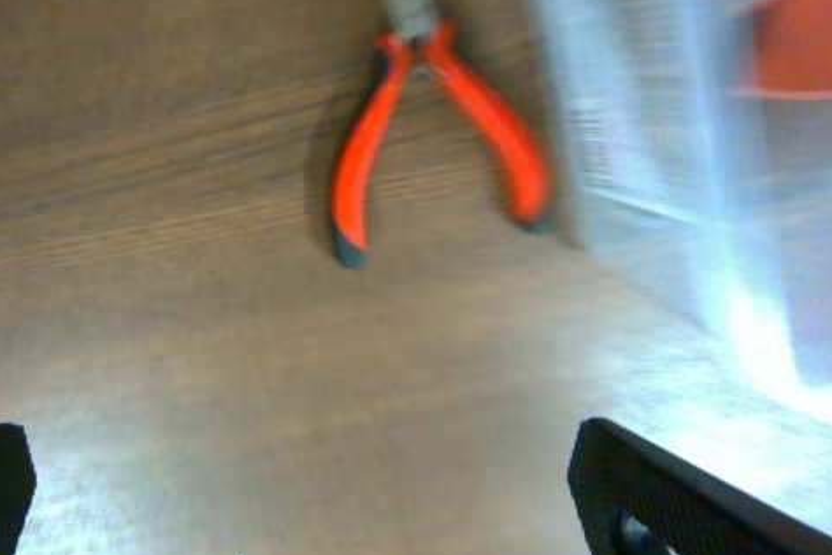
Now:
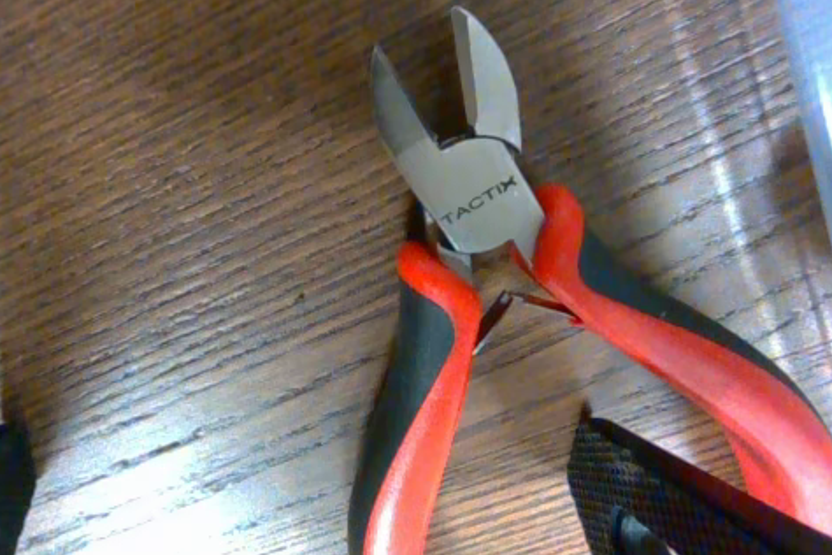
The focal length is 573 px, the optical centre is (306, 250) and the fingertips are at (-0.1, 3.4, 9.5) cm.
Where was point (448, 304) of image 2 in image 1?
[395, 53]
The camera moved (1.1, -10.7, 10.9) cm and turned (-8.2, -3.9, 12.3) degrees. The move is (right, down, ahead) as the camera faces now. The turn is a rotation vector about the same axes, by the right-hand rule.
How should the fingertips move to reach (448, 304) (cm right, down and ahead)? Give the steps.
Same point in image 1: (395, 53)
Lens distortion: small
Corrected for the turn = (395, 53) rotated by (8.2, 3.9, -12.3) degrees = (385, -67)
Parallax in y = -67 - 304 = -371 px
Pixels from centre = -67 - 250 = -317 px
Depth = (focal length * move down - pixels from centre * move ahead) / parallax = (573 * (-10.7) - (-317) * 10.9) / (-371) = (-6131.1 - (-3455.3)) / (-371) = -2675.8 / (-371) = 7.2 cm
Right of the camera = (x - centre x) * depth / focal length = (448 - 306) * 7.2 / 573 = 1.8 cm
Down from the camera = (y - centre y) * depth / focal length = (304 - 250) * 7.2 / 573 = 0.7 cm
From the fingertips = (right, down, depth) - fingertips = (1.8, 0.7, 7.2) - (-0.1, 3.4, 9.5) = (1.9, -2.7, -2.3) cm
Would closing now pinch that exact spot? no
